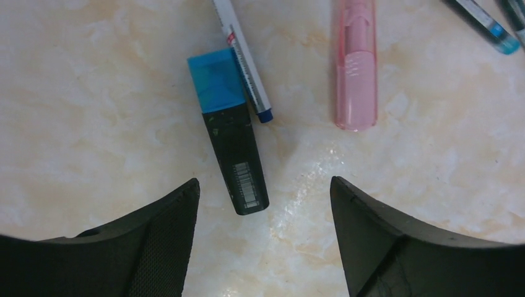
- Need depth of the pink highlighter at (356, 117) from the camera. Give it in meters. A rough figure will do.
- Roughly 0.17 m.
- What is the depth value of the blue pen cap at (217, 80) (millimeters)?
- Roughly 153 mm.
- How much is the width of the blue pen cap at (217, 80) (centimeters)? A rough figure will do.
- Roughly 3 cm.
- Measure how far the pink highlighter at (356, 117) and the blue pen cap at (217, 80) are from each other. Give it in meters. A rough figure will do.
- Roughly 0.09 m.
